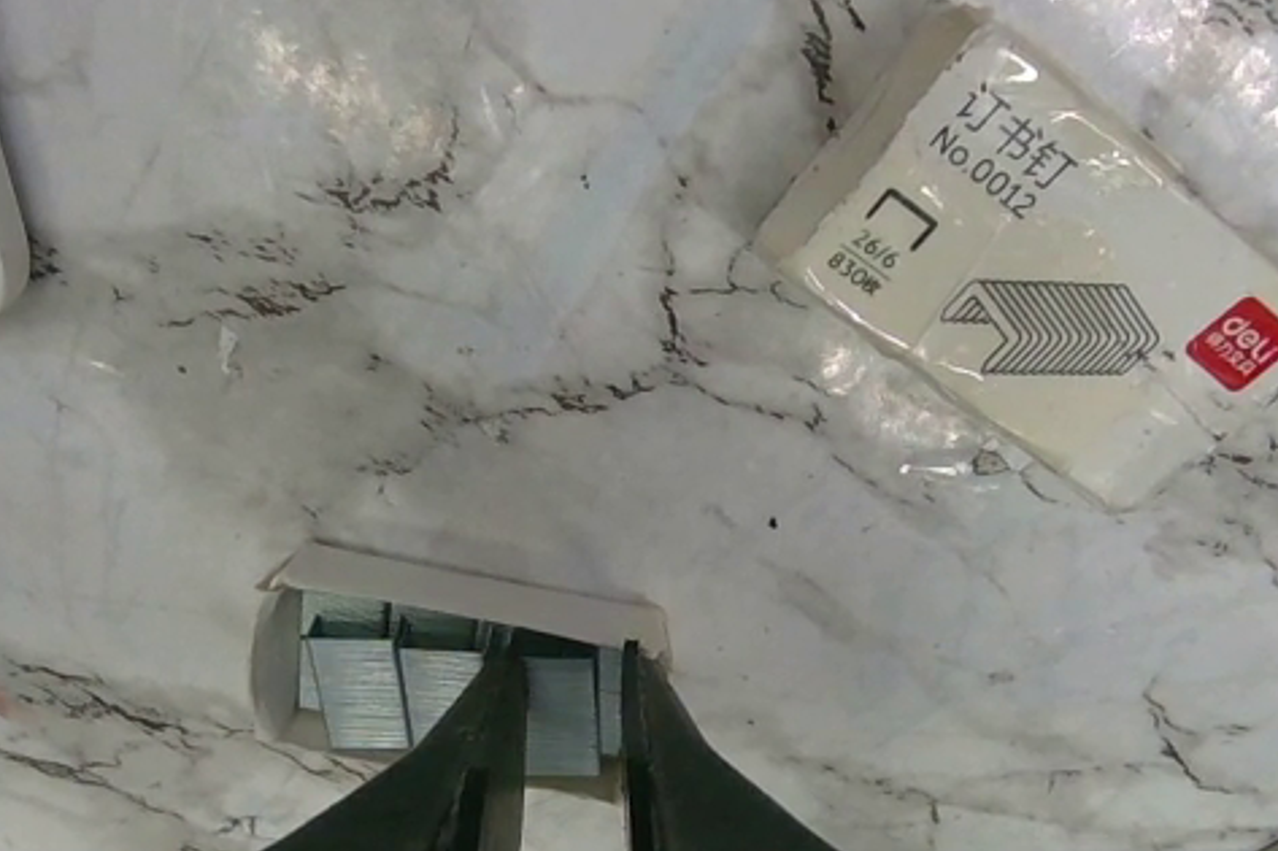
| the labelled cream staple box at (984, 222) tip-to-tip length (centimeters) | 5 |
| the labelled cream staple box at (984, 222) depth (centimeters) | 11 |
